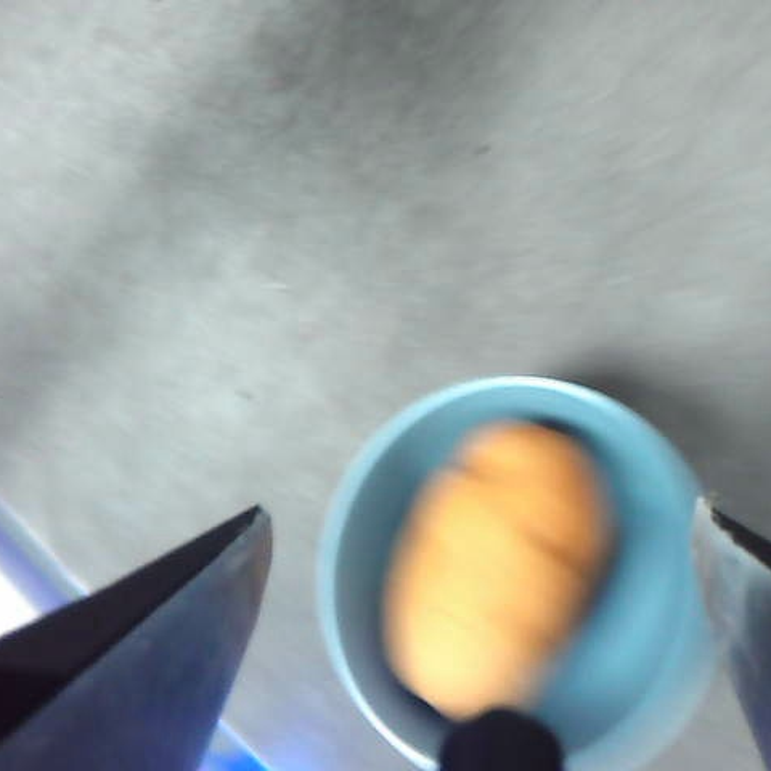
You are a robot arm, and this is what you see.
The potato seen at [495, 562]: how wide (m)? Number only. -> 0.069
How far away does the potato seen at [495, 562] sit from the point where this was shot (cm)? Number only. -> 21.5
